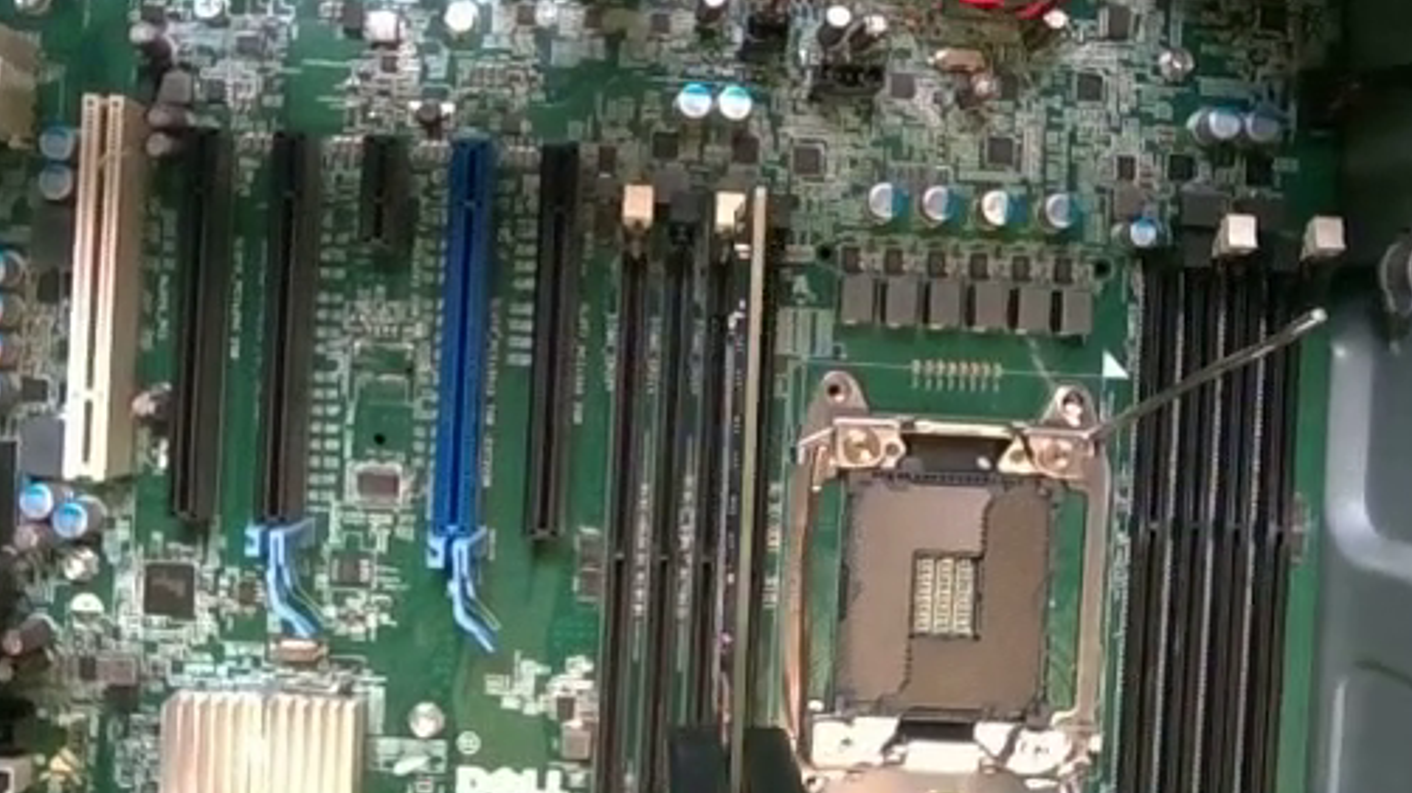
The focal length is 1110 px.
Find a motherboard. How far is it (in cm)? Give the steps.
Location: (516, 378)
Opposite edges: (21, 458), (1322, 404)
Apparent size = sqrt((1322 - 21)**2 + (458 - 404)**2) = 1302 px
Physical size ~ 30.8 cm
Depth = focal length * physical size / apparent size = 1110 * 30.8 / 1302 = 26.3 cm
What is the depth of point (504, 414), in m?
0.26
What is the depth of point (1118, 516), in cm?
26.4
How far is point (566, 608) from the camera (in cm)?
26.1
